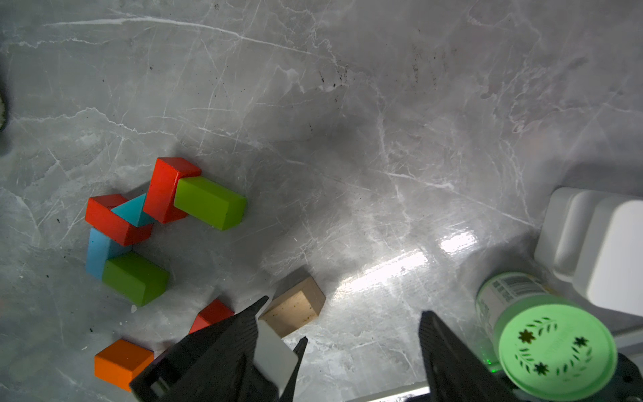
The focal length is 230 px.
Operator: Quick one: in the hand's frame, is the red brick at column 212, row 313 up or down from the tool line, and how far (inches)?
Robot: Go 5.4 in down.
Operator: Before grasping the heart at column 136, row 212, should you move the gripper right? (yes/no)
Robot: No.
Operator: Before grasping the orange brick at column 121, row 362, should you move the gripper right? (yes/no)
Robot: No.
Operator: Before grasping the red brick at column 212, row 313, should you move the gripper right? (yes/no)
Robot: No.
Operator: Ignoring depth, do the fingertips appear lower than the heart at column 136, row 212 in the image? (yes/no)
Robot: Yes.
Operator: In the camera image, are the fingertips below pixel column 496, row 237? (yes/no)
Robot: Yes.
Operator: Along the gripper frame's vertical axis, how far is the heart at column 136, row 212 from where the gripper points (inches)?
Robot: Move the gripper 1.5 in down.
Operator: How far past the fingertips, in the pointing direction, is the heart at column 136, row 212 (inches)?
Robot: About 6.0 in along the axis.
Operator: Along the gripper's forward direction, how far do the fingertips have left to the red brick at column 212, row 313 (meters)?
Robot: Looks like 0.110 m.
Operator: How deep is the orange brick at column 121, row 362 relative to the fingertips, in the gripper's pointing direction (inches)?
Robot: Something like 4.3 in.
